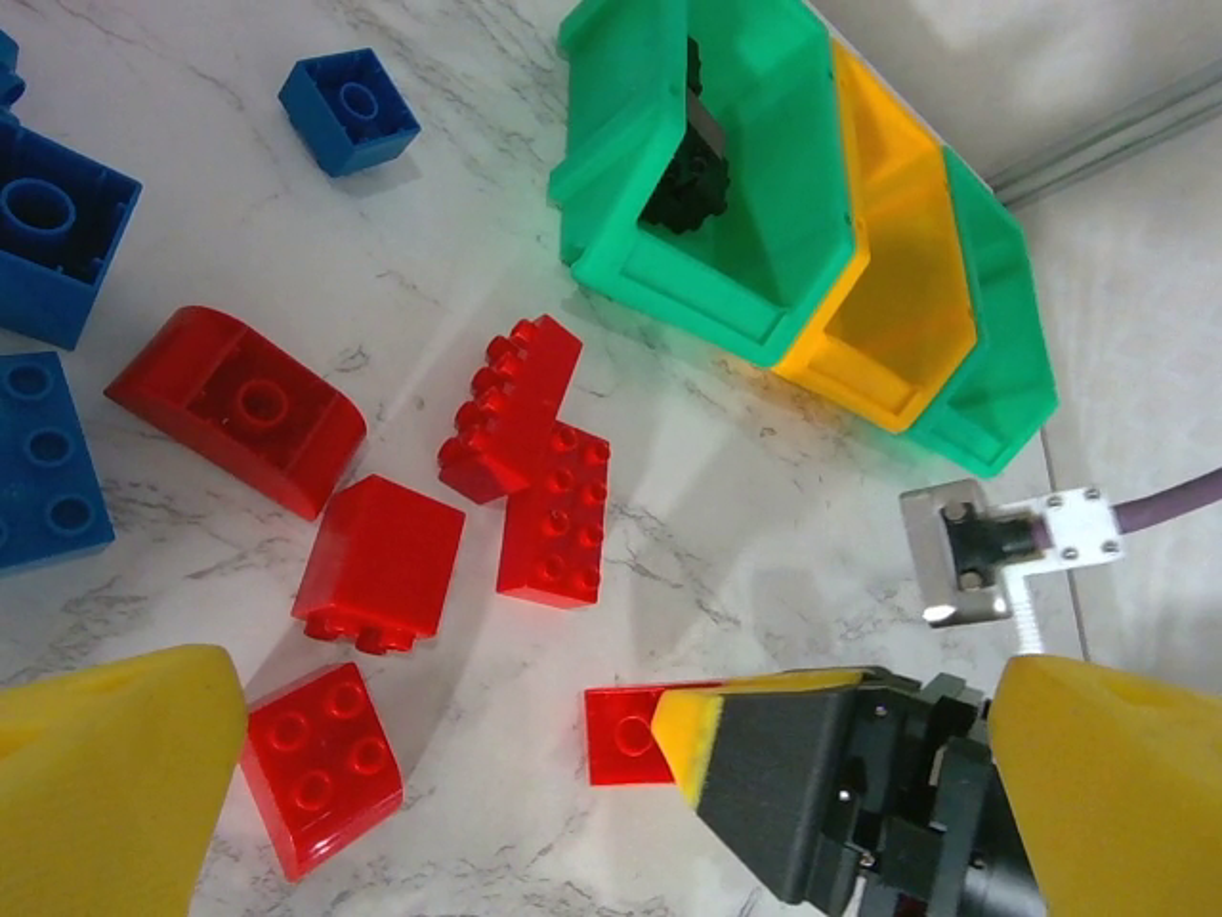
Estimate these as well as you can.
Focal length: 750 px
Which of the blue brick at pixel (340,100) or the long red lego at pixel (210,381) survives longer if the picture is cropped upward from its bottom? The blue brick
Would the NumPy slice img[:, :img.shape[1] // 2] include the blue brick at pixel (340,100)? Yes
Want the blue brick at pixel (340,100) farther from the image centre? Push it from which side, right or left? Right
